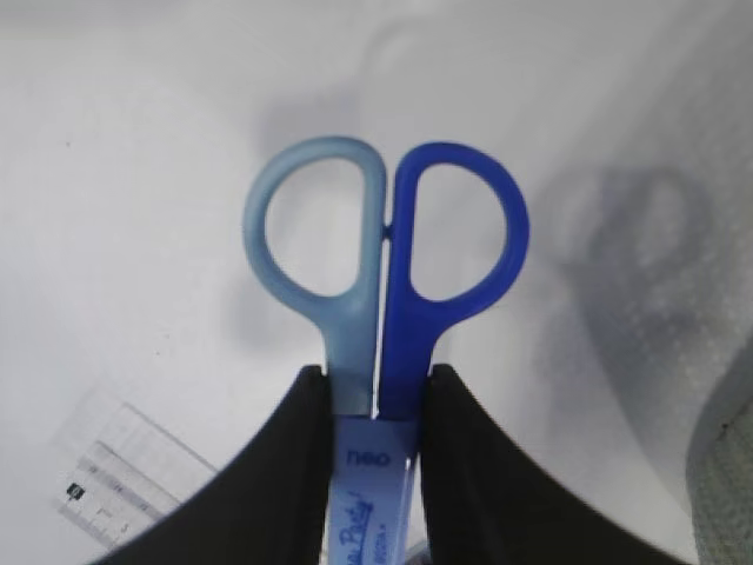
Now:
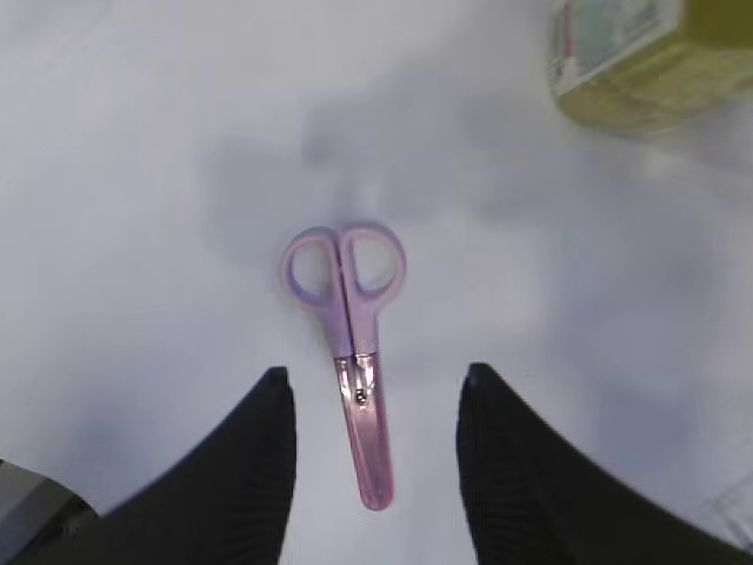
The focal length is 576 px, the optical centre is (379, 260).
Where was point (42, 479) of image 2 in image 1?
out of view
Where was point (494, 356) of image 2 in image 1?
out of view
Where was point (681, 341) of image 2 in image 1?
out of view
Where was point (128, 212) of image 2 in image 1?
out of view
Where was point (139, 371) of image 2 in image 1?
out of view
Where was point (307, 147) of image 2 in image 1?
out of view
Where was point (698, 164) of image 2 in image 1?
out of view
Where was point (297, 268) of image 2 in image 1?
out of view
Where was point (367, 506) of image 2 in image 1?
out of view
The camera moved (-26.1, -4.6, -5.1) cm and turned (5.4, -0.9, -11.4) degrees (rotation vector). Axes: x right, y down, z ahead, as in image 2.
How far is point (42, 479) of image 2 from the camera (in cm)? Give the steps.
Same point in image 1: out of view, so can't triangulate
Depth ≈ 27.3 cm
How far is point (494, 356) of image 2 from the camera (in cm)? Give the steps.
Same point in image 1: out of view, so can't triangulate
Depth ≈ 24.9 cm
